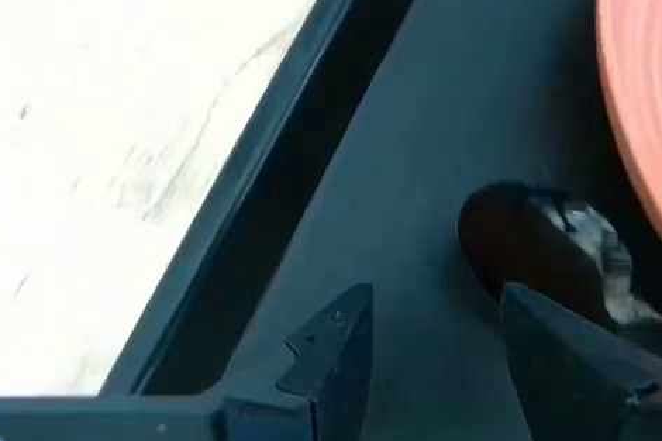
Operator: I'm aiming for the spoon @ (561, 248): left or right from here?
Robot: right
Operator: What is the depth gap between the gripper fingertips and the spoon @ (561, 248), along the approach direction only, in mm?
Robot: 12
